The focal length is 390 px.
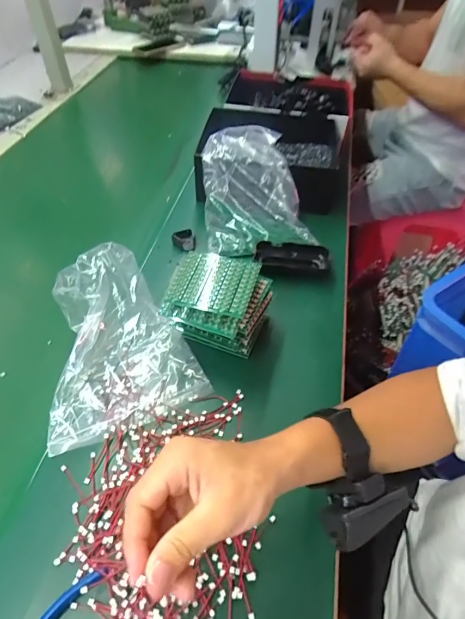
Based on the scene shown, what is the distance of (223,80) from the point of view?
1003 millimetres

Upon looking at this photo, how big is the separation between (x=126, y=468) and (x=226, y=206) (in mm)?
401

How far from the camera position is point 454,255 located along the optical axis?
812 mm

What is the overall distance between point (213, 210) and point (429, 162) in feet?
2.58

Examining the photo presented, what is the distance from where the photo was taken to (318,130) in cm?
80.0

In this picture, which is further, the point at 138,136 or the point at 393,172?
the point at 138,136

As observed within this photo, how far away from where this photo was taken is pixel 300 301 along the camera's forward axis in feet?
1.80

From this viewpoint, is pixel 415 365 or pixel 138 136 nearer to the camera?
pixel 415 365

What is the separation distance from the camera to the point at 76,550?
0.34m

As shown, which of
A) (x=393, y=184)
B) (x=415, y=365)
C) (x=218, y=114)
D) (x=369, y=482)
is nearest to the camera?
(x=369, y=482)

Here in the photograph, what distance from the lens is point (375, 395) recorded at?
37.1cm

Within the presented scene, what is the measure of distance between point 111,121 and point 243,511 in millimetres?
1536

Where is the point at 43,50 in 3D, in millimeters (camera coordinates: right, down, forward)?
(-457, -627, 953)

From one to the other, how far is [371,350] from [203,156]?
588 mm

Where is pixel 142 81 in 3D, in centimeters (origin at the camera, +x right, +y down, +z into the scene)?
(-29.1, -74.0, 127.6)

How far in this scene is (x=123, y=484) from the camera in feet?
1.23

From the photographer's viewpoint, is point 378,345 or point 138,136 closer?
point 378,345

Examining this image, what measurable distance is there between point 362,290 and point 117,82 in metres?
1.05

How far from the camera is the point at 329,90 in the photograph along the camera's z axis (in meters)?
0.88

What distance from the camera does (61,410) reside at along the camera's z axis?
1.363ft

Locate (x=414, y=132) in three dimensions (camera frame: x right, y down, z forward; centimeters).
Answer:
(50.1, -48.9, 108.4)

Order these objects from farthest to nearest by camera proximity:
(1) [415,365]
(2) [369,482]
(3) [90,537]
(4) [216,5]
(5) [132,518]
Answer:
(4) [216,5]
(1) [415,365]
(3) [90,537]
(2) [369,482]
(5) [132,518]

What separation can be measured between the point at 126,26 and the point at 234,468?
157.7 centimetres
